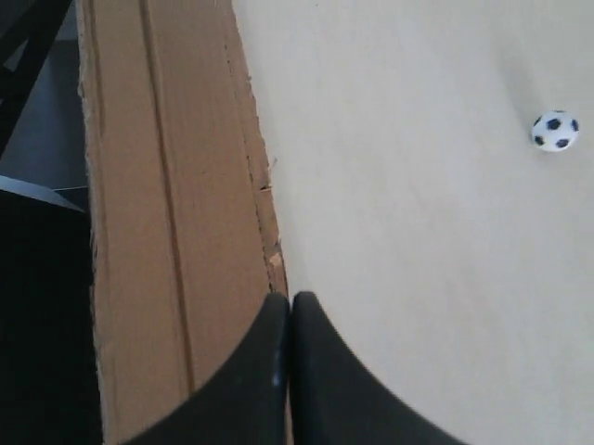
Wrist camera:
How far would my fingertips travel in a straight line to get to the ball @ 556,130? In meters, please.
0.404 meters

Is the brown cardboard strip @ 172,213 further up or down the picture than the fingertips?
up

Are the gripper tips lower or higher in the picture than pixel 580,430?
higher

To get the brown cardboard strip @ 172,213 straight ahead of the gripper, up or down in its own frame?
down

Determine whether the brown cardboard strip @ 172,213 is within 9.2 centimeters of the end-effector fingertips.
no

